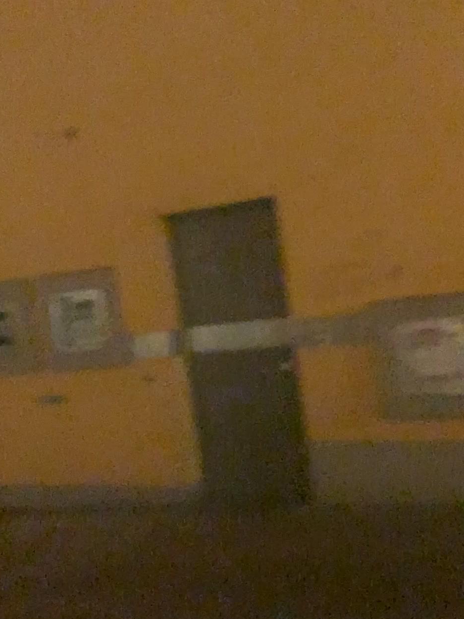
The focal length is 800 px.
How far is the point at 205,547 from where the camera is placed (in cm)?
474

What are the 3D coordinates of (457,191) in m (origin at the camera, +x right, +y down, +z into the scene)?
(1.28, -0.67, 4.53)

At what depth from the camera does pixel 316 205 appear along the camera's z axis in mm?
4944

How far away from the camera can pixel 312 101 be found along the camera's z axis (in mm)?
4878

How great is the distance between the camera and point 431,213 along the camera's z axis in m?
4.61

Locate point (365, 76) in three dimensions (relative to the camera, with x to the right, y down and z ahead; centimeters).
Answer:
(78, -137, 470)

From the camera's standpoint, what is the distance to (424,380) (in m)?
4.73

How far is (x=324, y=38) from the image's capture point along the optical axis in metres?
4.80

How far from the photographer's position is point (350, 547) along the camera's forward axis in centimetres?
433

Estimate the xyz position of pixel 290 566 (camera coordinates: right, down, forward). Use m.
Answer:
(0.31, 1.35, 4.21)

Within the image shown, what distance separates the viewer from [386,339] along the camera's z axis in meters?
4.81

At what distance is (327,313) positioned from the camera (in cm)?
498
